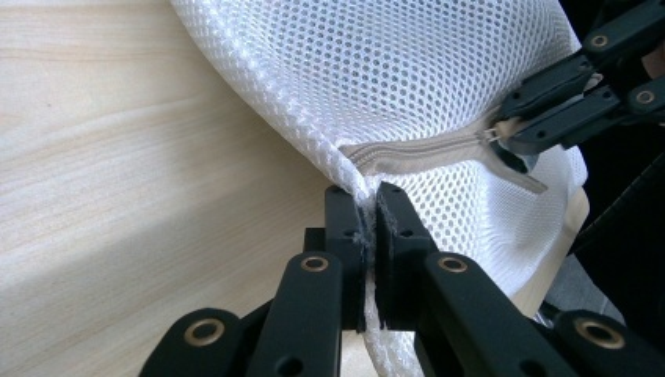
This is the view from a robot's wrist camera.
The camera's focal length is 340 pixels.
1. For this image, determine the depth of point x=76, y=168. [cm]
13.6 cm
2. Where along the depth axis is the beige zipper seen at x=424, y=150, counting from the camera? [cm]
16.8 cm
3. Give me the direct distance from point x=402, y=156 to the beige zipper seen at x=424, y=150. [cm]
1.5 cm
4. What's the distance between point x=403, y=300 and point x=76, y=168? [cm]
13.7 cm
